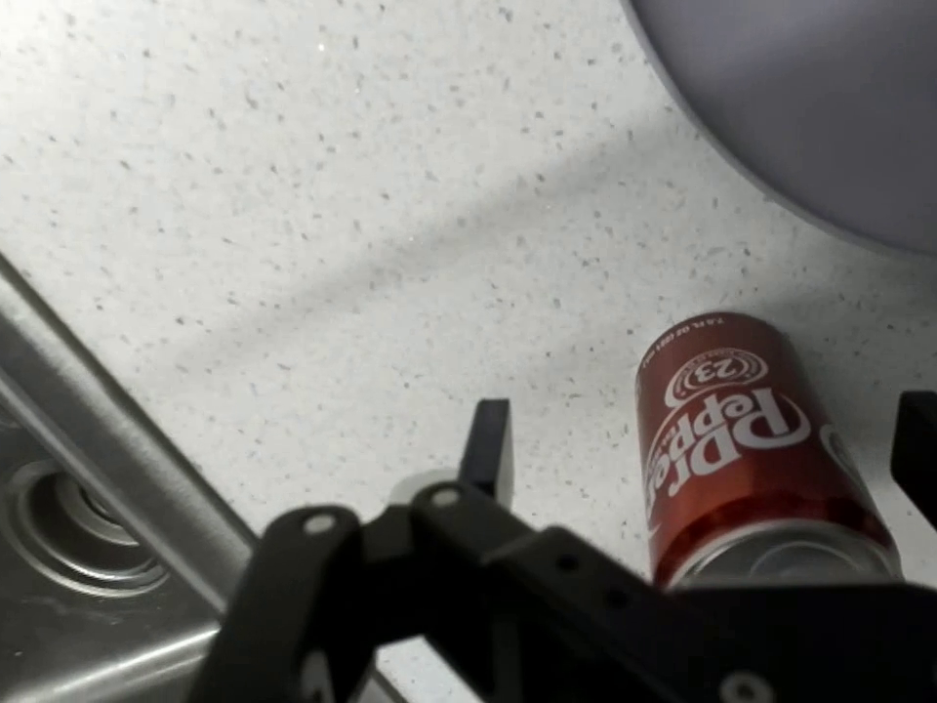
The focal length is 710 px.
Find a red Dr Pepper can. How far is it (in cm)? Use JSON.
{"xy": [760, 509], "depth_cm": 15.4}
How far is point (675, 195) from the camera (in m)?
0.222
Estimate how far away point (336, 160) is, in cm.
22.0
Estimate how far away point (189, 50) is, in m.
0.206
